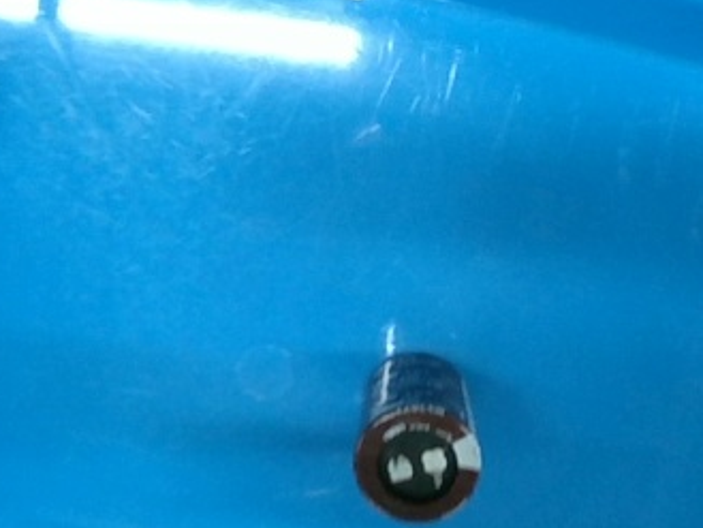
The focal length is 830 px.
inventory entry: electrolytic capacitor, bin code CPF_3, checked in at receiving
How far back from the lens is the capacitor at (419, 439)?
Approx. 191 millimeters
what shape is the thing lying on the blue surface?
a short cylinder
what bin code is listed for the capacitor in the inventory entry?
bin code CPF_3
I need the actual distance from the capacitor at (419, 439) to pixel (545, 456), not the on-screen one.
Approx. 59 millimeters
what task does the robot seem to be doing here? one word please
picking
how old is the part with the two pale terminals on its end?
i can't tell its age from a photo.
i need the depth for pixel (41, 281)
Approx. 232 millimeters
